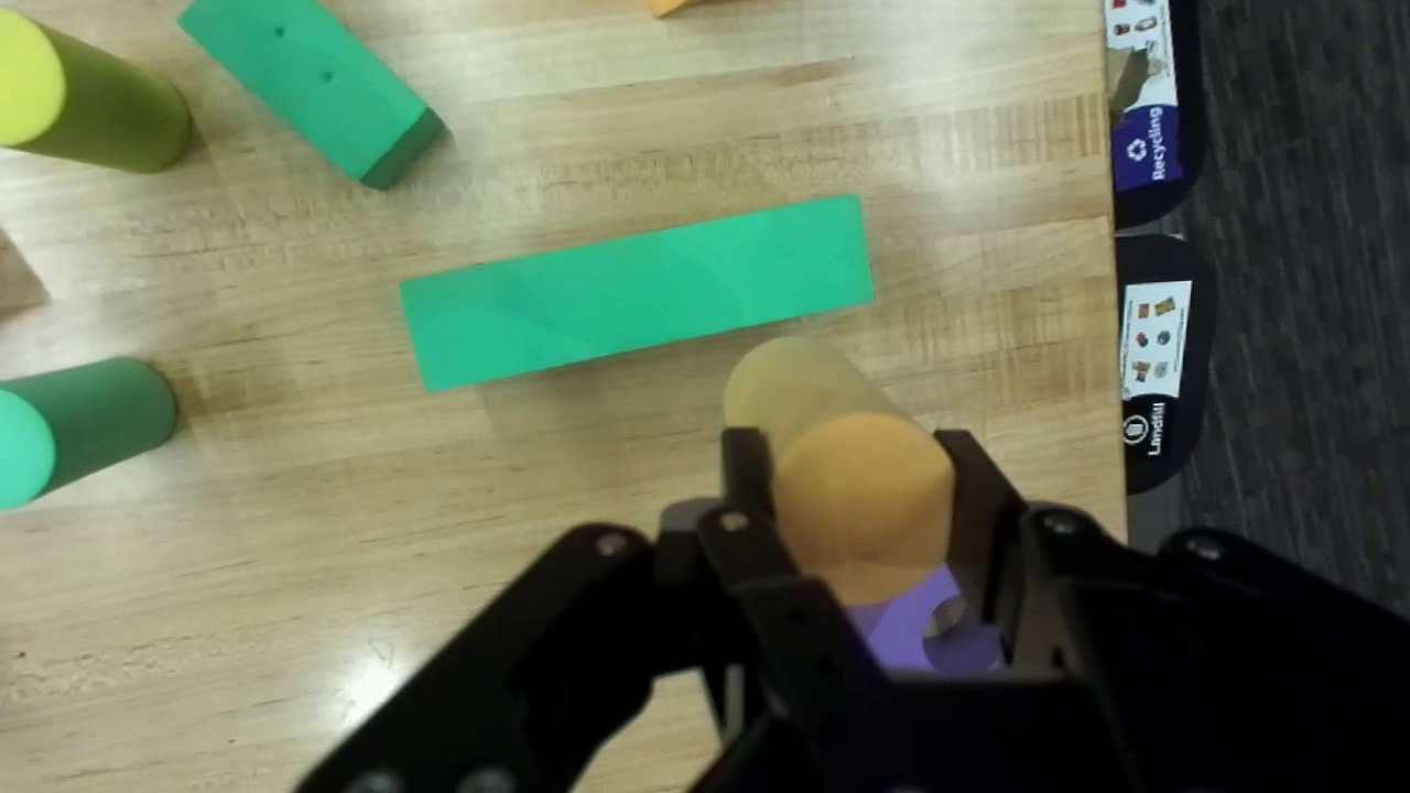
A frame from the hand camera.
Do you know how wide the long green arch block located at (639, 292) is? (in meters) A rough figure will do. approximately 0.04 meters
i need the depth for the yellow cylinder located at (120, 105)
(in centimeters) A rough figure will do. approximately 26 centimeters
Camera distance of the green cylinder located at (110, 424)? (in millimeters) approximately 276 millimeters
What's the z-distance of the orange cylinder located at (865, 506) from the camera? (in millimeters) approximately 145 millimeters
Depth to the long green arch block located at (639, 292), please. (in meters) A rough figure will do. approximately 0.26 meters
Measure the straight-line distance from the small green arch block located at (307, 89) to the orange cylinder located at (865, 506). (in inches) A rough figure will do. approximately 10 inches
